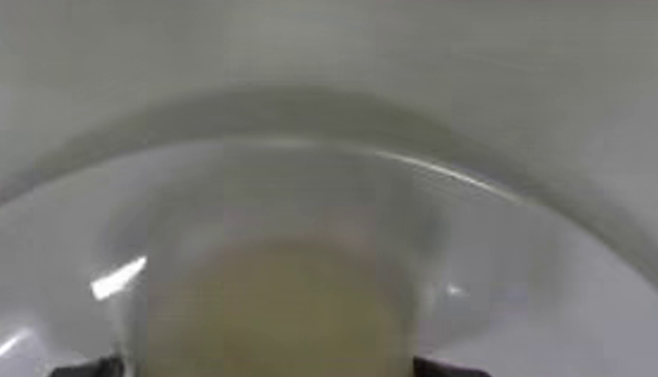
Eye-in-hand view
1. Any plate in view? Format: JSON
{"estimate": true}
